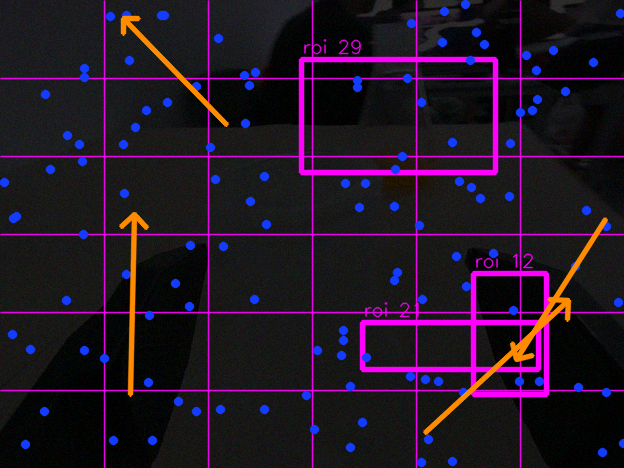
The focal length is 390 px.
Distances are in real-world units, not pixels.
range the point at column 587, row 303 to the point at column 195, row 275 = 8cm
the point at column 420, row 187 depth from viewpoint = 43cm
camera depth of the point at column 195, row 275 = 9cm
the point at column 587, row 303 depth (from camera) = 7cm
